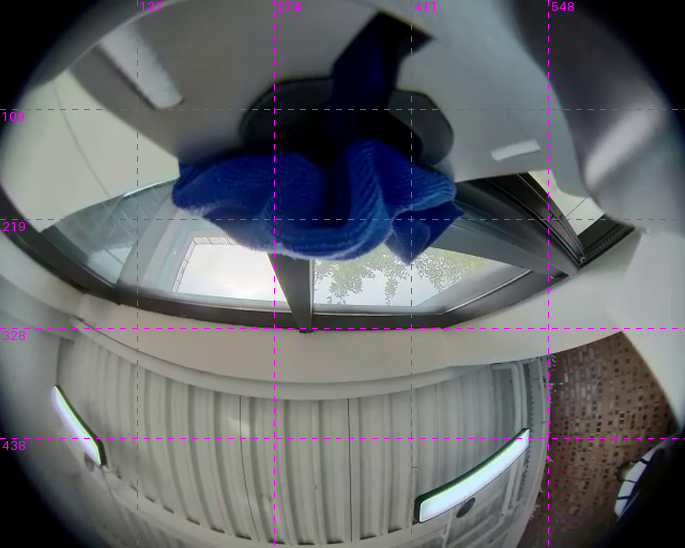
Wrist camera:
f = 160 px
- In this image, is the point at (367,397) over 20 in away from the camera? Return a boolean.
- true
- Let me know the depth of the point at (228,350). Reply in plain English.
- The estimated depth of the point at (228,350) from the camera is 29.4 in.
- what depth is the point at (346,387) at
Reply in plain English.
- The photo places the point at (346,387) at a depth of 32.4 in.
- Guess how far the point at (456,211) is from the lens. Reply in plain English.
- The z-distance from the camera to the point at (456,211) is 3.5 in.
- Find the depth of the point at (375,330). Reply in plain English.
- The distance from the camera to the point at (375,330) is 36.8 in.
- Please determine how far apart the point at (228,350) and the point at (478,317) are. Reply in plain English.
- The distance separating the point at (228,350) and the point at (478,317) is roughly 56.5 in.
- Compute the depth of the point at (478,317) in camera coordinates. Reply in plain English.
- The estimated depth of the point at (478,317) from the camera is 29.8 in.
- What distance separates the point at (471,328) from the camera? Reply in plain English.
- The point at (471,328) appears at a camera distance of 31.5 in.
